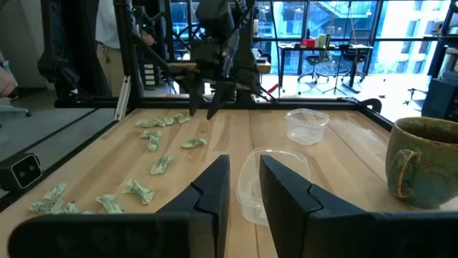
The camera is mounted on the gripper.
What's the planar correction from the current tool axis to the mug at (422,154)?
right 23.6 centimetres; down 7.8 centimetres
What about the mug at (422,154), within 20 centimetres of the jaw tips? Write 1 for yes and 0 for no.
0
